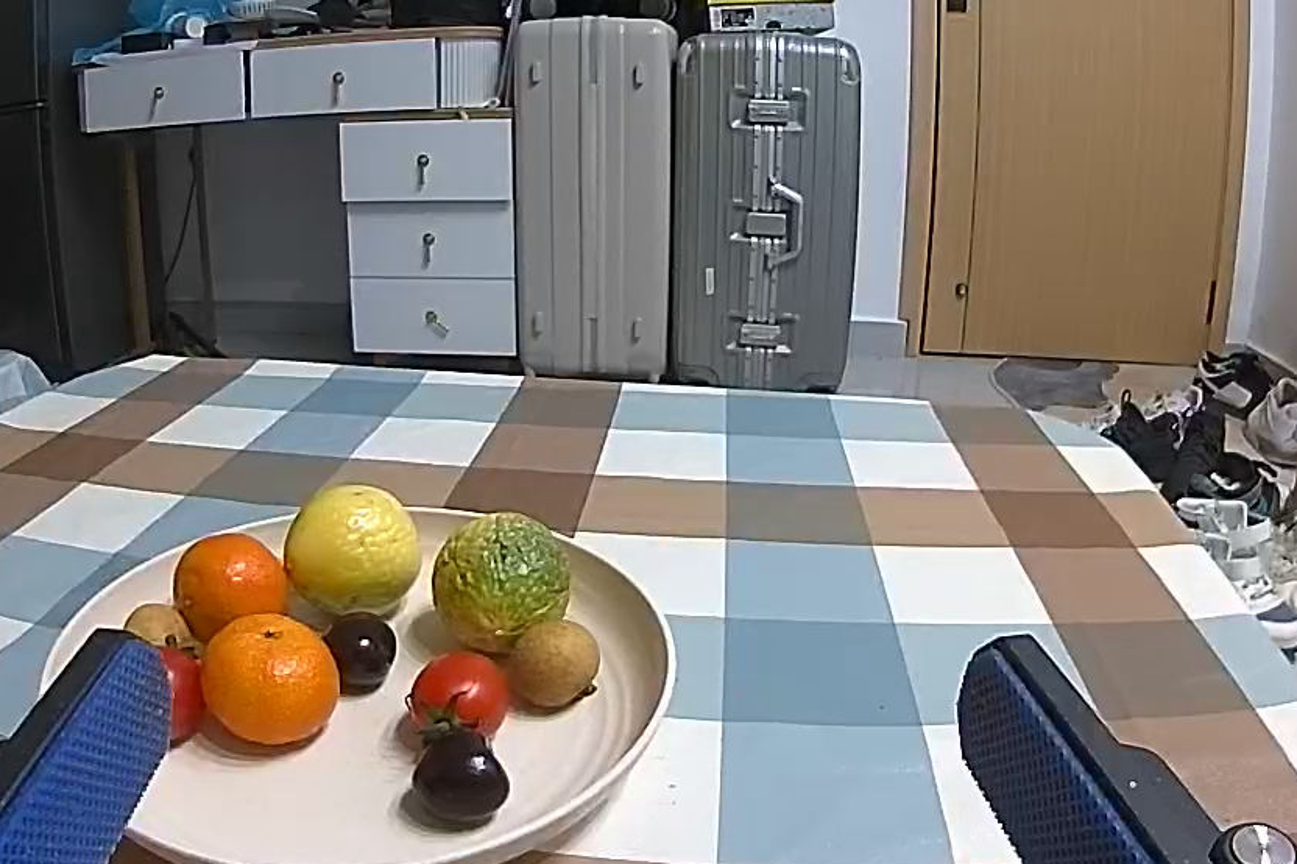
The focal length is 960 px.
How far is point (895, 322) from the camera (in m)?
2.389
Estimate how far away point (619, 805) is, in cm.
25.1
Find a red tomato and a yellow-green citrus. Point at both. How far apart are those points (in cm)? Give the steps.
Red tomato: at (460, 694), depth ≈ 26.2 cm
Yellow-green citrus: at (354, 551), depth ≈ 32.0 cm
Gap across the image ≈ 5.3 cm
Depth gap = 32.0 - 26.2 = 5.8 cm
Straight-line distance = √(gap across the image² + depth gap²) = √(5.3² + 5.8²) = 7.9 cm
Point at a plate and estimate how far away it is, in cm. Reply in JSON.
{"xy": [632, 629], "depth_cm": 30.9}
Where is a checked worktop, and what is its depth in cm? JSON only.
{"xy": [834, 551], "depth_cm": 39.8}
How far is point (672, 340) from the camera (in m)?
1.929
